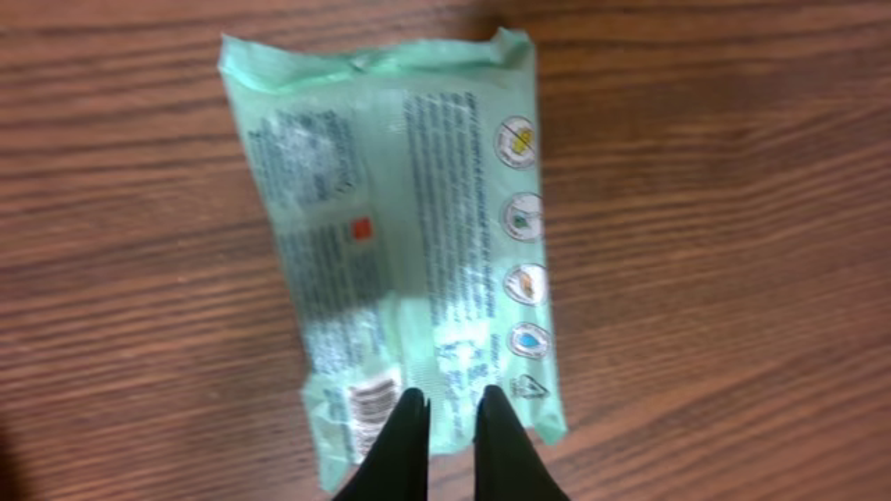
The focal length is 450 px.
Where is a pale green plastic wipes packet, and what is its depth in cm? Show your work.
Pixel: (404, 221)
Opposite edges: (282, 264), (541, 205)
Apparent span = sqrt((541 - 282)^2 + (264 - 205)^2) = 266 px
Actual span ≈ 6.8 cm
Distance from the camera = focal length * actual span / apparent span = 450 * 6.8 / 266 = 11.5 cm
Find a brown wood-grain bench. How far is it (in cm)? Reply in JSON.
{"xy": [724, 209], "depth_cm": 15.8}
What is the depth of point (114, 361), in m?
0.133
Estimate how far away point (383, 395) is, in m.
0.127
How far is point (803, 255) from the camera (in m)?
0.167
